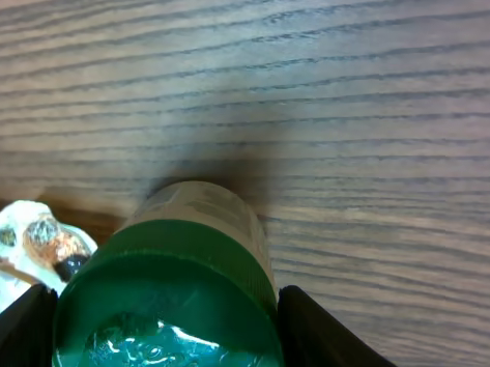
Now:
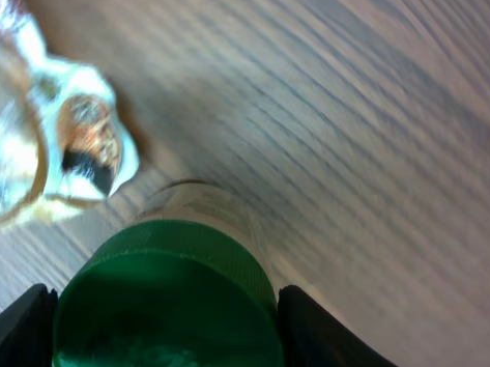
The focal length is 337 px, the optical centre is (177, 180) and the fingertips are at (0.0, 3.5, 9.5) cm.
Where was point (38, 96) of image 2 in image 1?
[3, 250]
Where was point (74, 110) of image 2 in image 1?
[35, 237]
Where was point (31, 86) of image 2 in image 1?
out of view
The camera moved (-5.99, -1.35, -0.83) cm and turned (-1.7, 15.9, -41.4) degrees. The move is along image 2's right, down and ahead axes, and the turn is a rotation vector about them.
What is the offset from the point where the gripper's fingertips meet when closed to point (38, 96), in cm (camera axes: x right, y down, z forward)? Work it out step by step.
Same point in image 1: (3, 250)
Lens distortion: small
Without the rotation = (3, 250) rotated by (1.7, -15.9, 41.4) degrees = (-132, 55)
Parallax in x = -132 - 38 = -170 px
Pixels from centre = -132 - 177 = -309 px
Depth = (focal length * move right - pixels from centre * move ahead) / parallax = (337 * (-5.99) - (-309) * (-0.83)) / (-170) = (-2018.63 - 256.47) / (-170) = -2275.1 / (-170) = 13.4 cm
Right of the camera = (x - centre x) * depth / focal length = (38 - 177) * 13.4 / 337 = -5.5 cm
Down from the camera = (y - centre y) * depth / focal length = (96 - 180) * 13.4 / 337 = -3.3 cm
From the fingertips = (right, down, depth) - fingertips = (-5.5, -3.3, 13.4) - (0.0, 3.5, 9.5) = (-5.5, -6.8, 3.9) cm
Would the fingertips close on that exact spot? no
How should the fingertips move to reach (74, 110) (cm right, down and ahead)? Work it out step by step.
Same point in image 1: (35, 237)
Lens distortion: small
Without the rotation = (35, 237) rotated by (1.7, -15.9, 41.4) degrees = (-84, 73)
Parallax in x = -84 - 74 = -158 px
Pixels from centre = -84 - 177 = -261 px
Depth = (focal length * move right - pixels from centre * move ahead) / parallax = (337 * (-5.99) - (-261) * (-0.83)) / (-158) = (-2018.63 - 216.63) / (-158) = -2235.26 / (-158) = 14.1 cm
Right of the camera = (x - centre x) * depth / focal length = (74 - 177) * 14.1 / 337 = -4.3 cm
Down from the camera = (y - centre y) * depth / focal length = (110 - 180) * 14.1 / 337 = -2.9 cm
From the fingertips = (right, down, depth) - fingertips = (-4.3, -2.9, 14.1) - (0.0, 3.5, 9.5) = (-4.3, -6.4, 4.6) cm
Would the fingertips close on that exact spot? no
